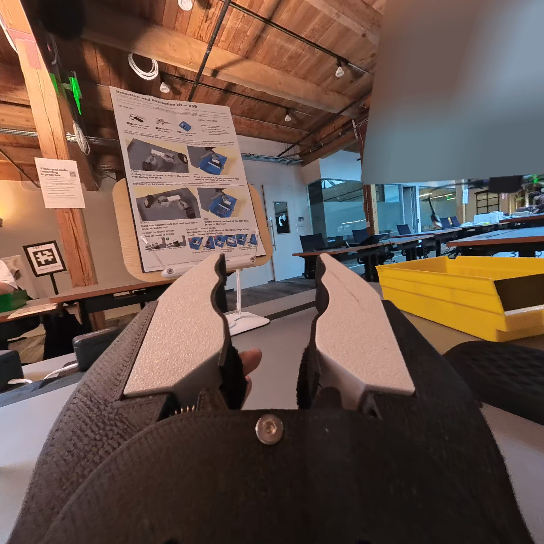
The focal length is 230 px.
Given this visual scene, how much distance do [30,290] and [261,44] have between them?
394.9 centimetres

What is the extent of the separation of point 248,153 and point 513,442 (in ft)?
17.700

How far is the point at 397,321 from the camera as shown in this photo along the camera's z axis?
8.1 centimetres

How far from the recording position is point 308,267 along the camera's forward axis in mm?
3240

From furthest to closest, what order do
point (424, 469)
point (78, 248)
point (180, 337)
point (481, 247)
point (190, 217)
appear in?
1. point (78, 248)
2. point (481, 247)
3. point (190, 217)
4. point (180, 337)
5. point (424, 469)

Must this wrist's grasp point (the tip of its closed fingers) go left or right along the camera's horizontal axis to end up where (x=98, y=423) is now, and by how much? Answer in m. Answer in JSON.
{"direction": "left", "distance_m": 0.040}

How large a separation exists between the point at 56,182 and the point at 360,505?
9.627 feet

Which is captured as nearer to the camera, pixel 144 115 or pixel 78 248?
pixel 144 115

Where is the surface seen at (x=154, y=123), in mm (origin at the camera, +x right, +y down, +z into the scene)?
(-278, -352, 540)

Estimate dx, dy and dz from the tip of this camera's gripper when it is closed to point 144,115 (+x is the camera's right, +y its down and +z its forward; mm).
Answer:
(-296, -356, 389)

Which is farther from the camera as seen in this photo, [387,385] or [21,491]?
[21,491]

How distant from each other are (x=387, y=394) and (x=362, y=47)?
4592 millimetres

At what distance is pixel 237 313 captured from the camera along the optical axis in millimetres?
649

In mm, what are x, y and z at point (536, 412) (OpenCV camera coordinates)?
(235, 125, 202)

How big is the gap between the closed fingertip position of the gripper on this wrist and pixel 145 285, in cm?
165.9

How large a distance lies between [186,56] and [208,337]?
3.770 meters

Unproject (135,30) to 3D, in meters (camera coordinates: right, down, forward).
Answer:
(-1.426, -2.520, 2.381)

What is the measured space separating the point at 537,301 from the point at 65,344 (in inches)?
92.38

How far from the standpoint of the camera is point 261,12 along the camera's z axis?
8.270 feet

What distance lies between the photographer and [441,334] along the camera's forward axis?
1.284ft

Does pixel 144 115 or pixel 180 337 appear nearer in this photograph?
pixel 180 337

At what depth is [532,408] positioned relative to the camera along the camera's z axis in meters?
0.205

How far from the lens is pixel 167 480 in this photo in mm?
42

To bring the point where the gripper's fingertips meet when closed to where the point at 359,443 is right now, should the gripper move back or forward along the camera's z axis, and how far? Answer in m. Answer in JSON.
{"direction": "back", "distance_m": 0.097}

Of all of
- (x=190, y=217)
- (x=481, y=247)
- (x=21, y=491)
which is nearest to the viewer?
(x=21, y=491)

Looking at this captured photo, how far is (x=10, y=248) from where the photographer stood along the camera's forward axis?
455.8 centimetres

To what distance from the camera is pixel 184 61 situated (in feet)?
8.771
